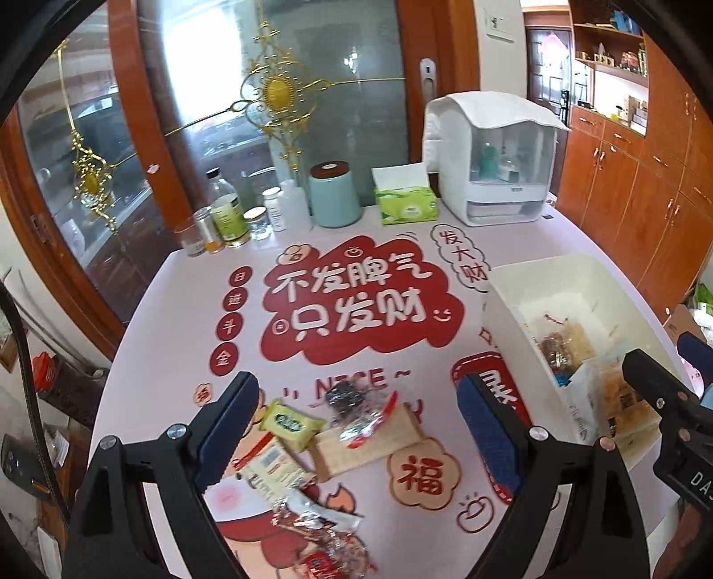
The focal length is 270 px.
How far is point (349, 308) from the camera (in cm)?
43.1
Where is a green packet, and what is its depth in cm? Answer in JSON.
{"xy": [290, 423], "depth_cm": 29.2}
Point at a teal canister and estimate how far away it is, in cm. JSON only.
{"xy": [334, 196], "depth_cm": 54.9}
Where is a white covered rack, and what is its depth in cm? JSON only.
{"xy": [495, 169], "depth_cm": 45.8}
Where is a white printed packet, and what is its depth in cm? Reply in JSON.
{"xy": [276, 472], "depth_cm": 25.2}
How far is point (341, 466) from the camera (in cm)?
25.7
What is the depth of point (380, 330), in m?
0.394
